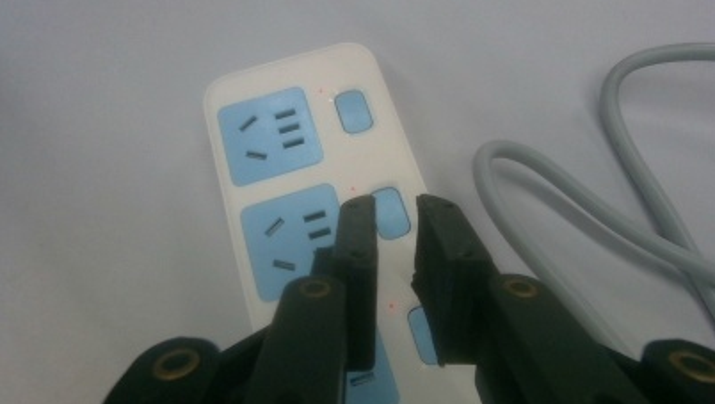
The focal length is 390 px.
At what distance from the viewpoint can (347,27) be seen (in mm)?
191

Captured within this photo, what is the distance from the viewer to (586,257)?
0.517 feet

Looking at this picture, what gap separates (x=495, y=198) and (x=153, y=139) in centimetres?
15.1

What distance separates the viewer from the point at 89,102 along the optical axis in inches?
7.21

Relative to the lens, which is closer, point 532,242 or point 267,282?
point 267,282

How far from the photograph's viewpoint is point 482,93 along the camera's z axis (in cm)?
17.9

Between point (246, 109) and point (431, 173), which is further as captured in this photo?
point (431, 173)

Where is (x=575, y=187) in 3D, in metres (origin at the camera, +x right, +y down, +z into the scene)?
(0.087, -0.006, 0.152)

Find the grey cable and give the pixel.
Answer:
[566,185]

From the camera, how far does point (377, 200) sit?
5.35 inches

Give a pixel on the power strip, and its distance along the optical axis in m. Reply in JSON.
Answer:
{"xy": [280, 139], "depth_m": 0.144}

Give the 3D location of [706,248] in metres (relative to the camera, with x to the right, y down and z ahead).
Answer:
(0.145, 0.019, 0.158)

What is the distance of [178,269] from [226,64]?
99 mm

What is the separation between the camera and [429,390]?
118 mm

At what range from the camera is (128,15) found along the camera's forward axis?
0.20 m

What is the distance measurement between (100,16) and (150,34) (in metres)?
0.03

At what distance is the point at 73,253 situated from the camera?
16.3 cm

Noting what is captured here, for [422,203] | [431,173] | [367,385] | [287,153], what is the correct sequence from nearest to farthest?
1. [422,203]
2. [367,385]
3. [287,153]
4. [431,173]

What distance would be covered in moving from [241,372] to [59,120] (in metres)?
0.18
